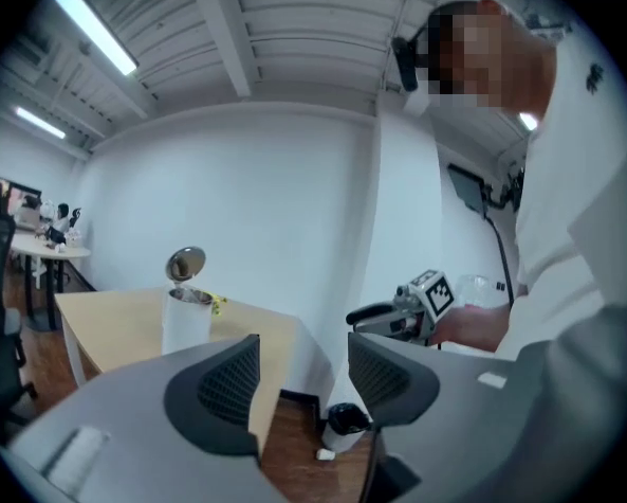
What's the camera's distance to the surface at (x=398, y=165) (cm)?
Estimated at 105.0 centimeters.
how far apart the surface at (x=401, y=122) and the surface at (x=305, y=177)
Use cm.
Roughly 102.4 centimeters in a straight line.
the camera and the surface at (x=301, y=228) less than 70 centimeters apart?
No.
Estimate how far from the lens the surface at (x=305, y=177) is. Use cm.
Maybe 127.5 centimeters.
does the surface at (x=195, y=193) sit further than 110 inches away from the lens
No.
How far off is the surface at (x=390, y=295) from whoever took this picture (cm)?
The surface at (x=390, y=295) sits about 93.5 centimeters away.
